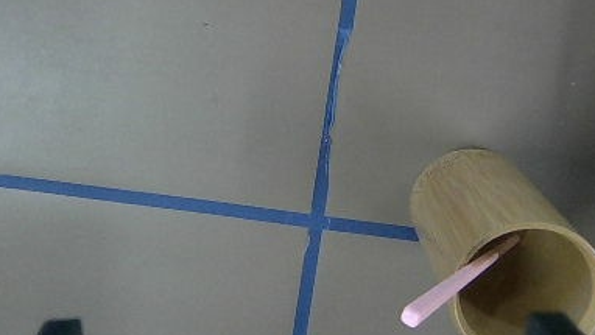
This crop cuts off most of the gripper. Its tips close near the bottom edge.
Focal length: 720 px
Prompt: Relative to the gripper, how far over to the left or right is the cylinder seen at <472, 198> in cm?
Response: 11.6 cm right

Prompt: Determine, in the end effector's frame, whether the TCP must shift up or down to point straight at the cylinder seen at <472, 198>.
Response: down

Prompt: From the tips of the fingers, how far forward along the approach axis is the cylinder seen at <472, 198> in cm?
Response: 24.9 cm

